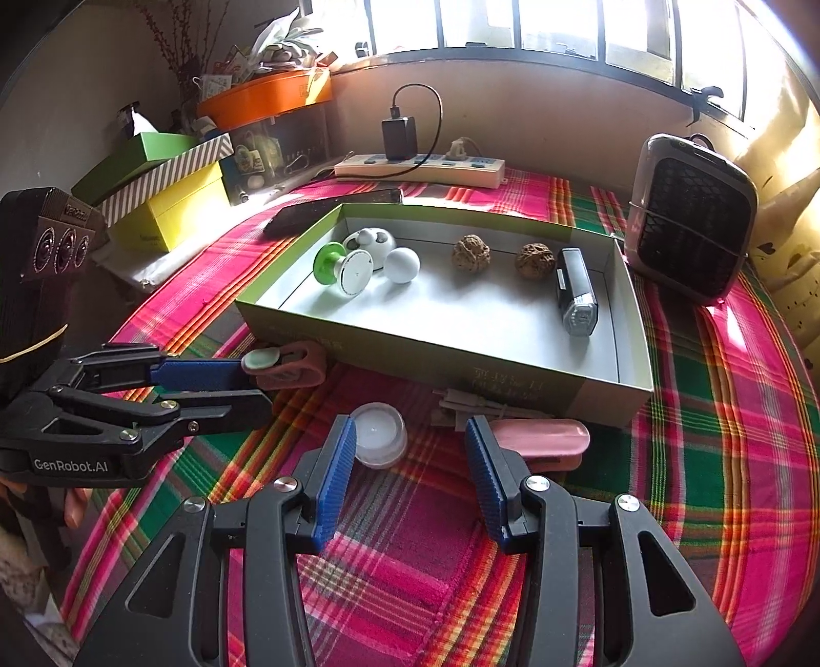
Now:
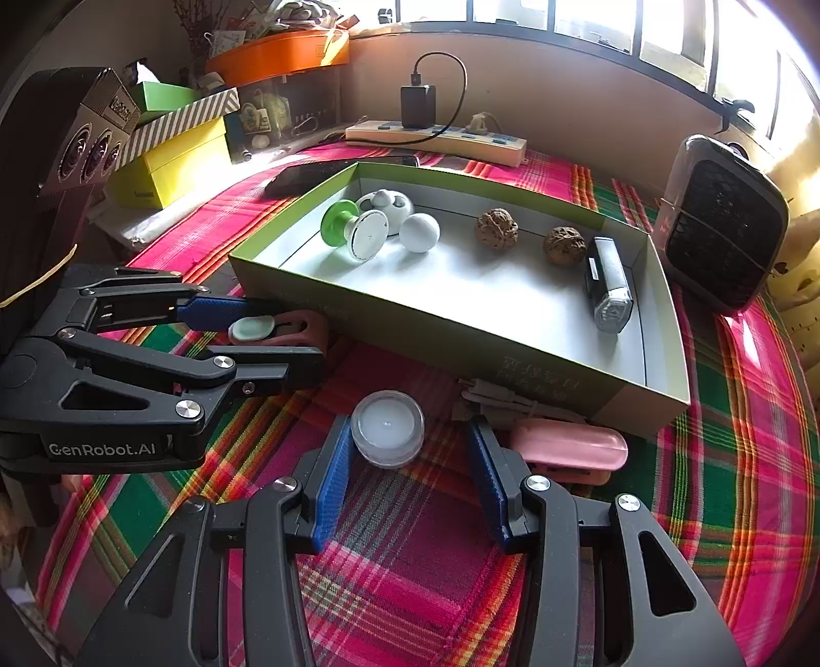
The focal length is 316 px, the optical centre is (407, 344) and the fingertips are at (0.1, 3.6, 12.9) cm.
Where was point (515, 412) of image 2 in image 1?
[487, 415]
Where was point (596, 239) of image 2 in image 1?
[563, 251]
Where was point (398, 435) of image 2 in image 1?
[383, 439]
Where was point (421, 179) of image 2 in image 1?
[400, 214]
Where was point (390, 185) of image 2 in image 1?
[373, 223]
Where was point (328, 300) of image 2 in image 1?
[323, 334]
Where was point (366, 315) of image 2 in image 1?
[356, 343]
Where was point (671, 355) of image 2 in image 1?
[637, 349]
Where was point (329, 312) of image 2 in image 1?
[325, 343]
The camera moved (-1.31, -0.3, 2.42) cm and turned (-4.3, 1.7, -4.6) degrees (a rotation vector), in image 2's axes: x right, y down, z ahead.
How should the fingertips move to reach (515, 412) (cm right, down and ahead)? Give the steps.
Same point in image 1: (487, 415)
Lens distortion: small
With the camera's turn undone = (487, 415) rotated by (4.3, -1.7, 4.6) degrees = (471, 396)
Shift in x = 471 − 515 = -44 px
Pixels from centre = 471 − 407 = 64 px
Depth = (focal length × move right − pixels from centre × move ahead) ÷ shift = (316 × (-1.31) − 64 × 2.42) ÷ (-44) = (-413.96 − 154.88) ÷ (-44) = -568.84 ÷ (-44) = 12.9 cm
Right of the camera ≈ 4.7 cm
Down from the camera ≈ 2.9 cm
From the fingertips = (right, down, depth) − fingertips = (4.7, 2.9, 12.9) − (0.1, 3.6, 12.9) = (4.6, -0.7, 0.0) cm
Between the fingers? maybe
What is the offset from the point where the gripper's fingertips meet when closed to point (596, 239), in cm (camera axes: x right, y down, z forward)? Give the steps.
Same point in image 1: (563, 251)
Lens distortion: too large to triangulate
Estimated depth ≈ 17.4 cm
Right of the camera ≈ 12.5 cm
Down from the camera ≈ -6.9 cm
From the fingertips = (right, down, depth) − fingertips = (12.5, -6.9, 17.4) − (0.1, 3.6, 12.9) = (12.4, -10.5, 4.5) cm
Between the fingers? no
